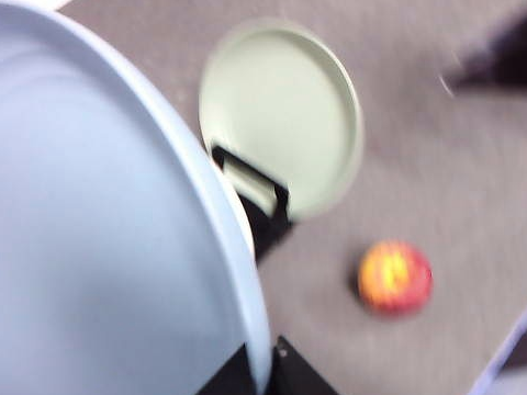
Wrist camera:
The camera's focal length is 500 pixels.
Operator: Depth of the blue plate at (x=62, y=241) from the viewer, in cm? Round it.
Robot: 17 cm
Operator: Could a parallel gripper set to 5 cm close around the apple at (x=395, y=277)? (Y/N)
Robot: N
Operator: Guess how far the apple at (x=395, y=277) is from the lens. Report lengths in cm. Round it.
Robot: 48 cm
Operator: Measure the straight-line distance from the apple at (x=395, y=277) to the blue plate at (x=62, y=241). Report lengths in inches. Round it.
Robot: 14 in
